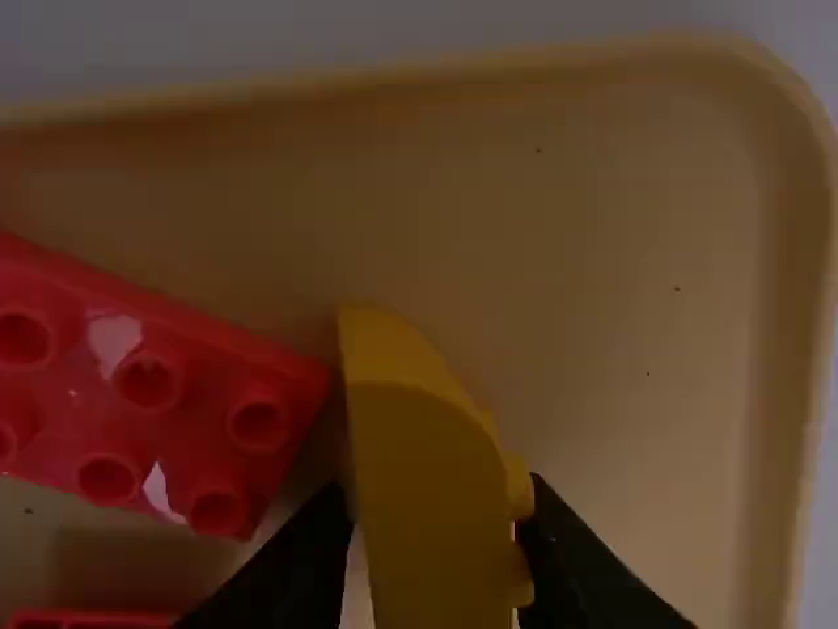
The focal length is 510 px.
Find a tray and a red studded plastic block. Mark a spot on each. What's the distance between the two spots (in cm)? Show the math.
Tray: pixel (600, 222), depth: about 9.1 cm
Red studded plastic block: pixel (144, 405), depth: about 7.4 cm
Gap across the image: about 7.8 cm
Depth gap = 9.1 - 7.4 = 1.7 cm
Straight-line distance = sqrt(gap across the image^2 + depth gap^2) = sqrt(7.8^2 + 1.7^2) = 8.0 cm
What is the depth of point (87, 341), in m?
0.072
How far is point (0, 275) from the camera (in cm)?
6.7
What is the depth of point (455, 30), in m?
0.077
